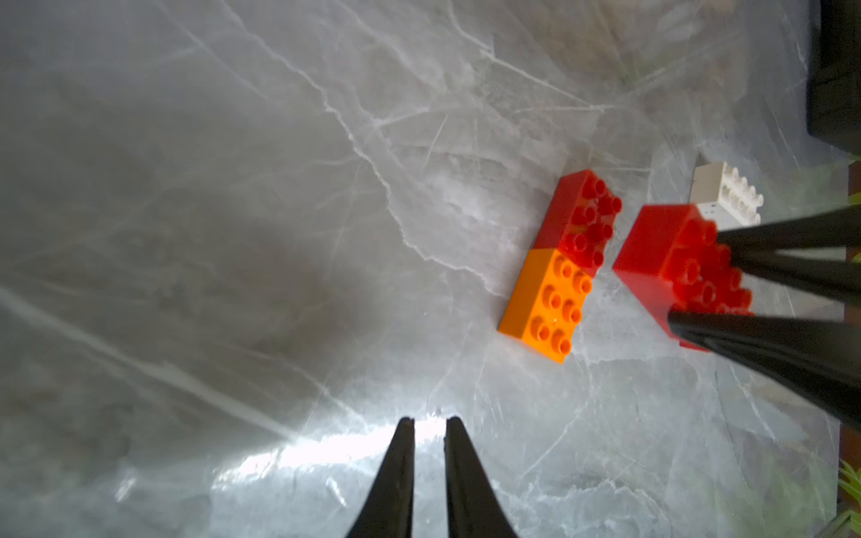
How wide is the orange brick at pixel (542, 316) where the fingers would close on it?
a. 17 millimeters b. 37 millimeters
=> b.
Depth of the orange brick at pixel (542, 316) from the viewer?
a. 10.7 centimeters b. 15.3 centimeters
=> b.
